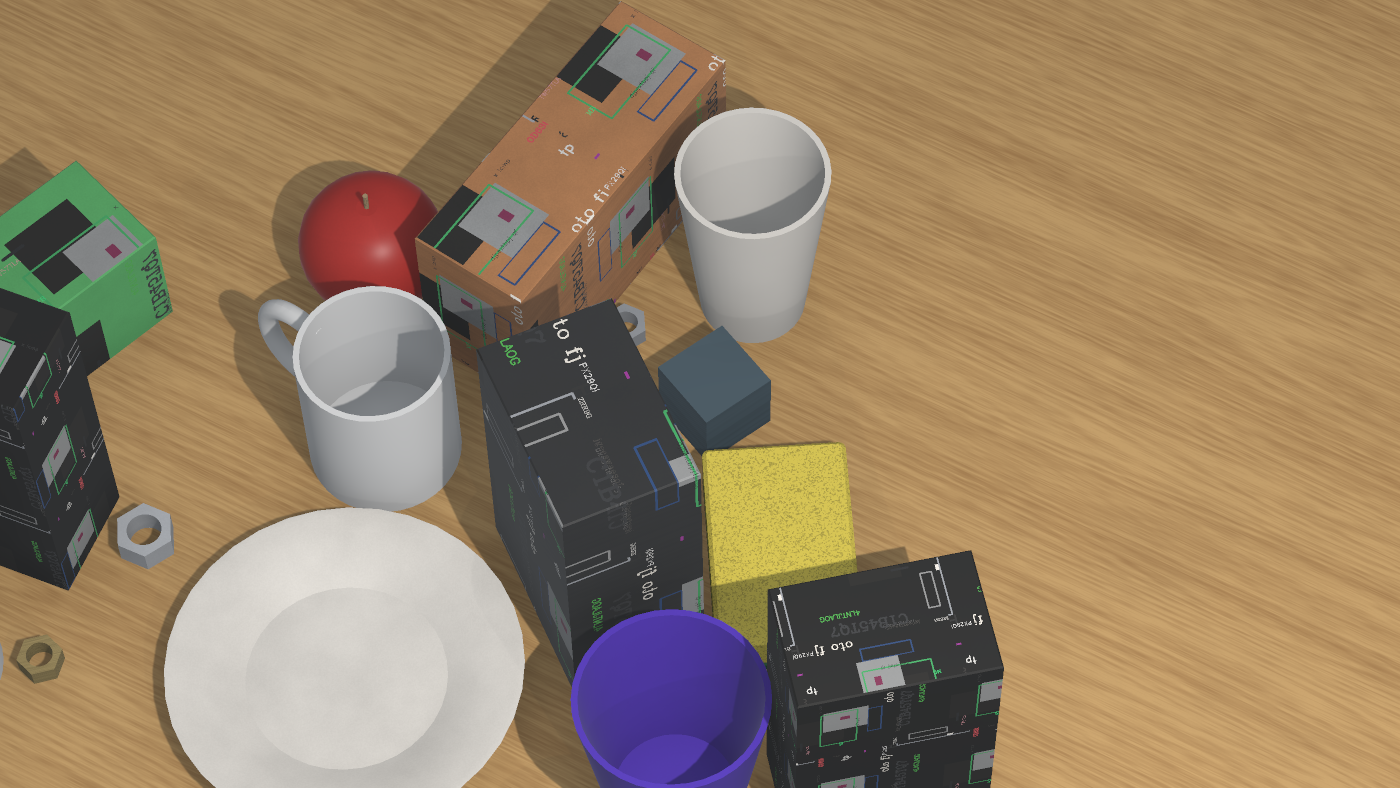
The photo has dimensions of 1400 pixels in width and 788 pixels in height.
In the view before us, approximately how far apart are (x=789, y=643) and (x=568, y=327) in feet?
0.617

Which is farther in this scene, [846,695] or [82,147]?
[82,147]

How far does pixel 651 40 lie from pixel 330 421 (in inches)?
10.06

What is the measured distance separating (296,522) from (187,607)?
0.068 metres

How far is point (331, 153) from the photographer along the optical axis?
84.66 inches

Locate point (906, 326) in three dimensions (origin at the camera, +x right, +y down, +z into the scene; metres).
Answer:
(0.103, -0.034, 2.094)

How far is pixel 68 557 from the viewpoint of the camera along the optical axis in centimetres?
200.7

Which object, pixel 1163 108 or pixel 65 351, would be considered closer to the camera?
pixel 65 351

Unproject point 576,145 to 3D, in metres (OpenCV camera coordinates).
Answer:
(-0.060, -0.121, 2.033)

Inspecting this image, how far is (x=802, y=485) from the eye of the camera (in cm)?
201.6

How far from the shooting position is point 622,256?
2.077m

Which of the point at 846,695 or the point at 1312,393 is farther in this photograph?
the point at 1312,393

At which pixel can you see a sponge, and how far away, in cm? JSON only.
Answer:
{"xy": [773, 526], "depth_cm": 200.5}

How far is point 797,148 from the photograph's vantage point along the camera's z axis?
6.663 feet

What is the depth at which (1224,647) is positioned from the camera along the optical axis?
6.567 ft

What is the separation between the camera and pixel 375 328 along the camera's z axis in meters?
2.033

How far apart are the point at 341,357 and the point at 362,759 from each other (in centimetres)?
20.4

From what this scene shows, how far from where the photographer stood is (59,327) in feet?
6.216

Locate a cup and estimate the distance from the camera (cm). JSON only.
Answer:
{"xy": [752, 195], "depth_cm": 207.3}
